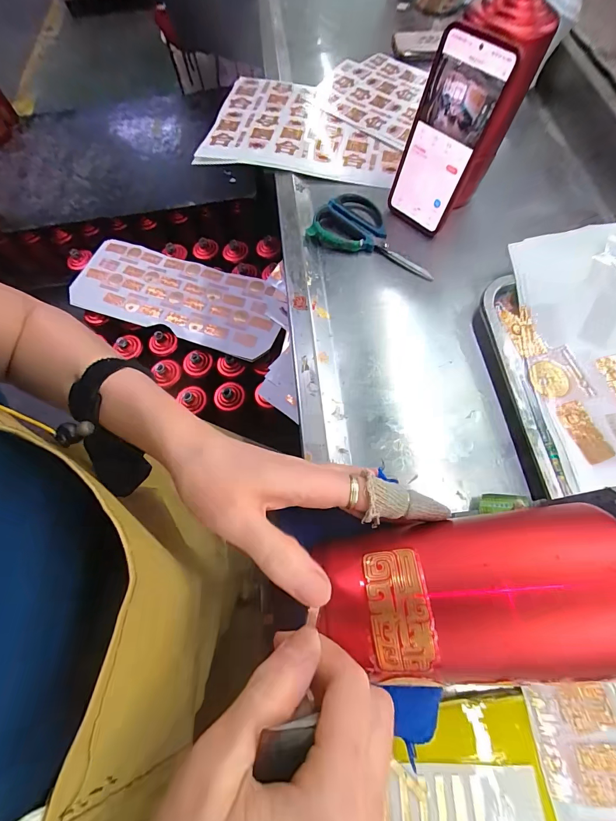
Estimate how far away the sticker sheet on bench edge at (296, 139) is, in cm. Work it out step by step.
Opposite edges: (206, 134), (401, 158)
Physical span parallel to the image plane: about 28.8 cm
Span in the image = sqrt((401 - 206)^2 + (158 - 134)^2) = 196 px
Focal length: about 340 px
Depth = focal length * physical span / span in the image = 340 * 28.8 / 196 = 50.0 cm
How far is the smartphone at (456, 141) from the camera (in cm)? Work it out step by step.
Opposite edges: (489, 33), (420, 231)
Physical span parallel to the image plane: about 22.8 cm
Span in the image = sqrt((489 - 420)^2 + (231 - 33)^2) = 210 px
Depth = focal length * physical span / span in the image = 340 * 22.8 / 210 = 36.9 cm
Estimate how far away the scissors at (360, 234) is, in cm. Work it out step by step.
Opposite edges: (305, 235), (431, 275)
Physical span parallel to the image plane: about 16.3 cm
Span in the image = sqrt((431 - 305)^2 + (275 - 235)^2) = 132 px
Depth = focal length * physical span / span in the image = 340 * 16.3 / 132 = 42.0 cm
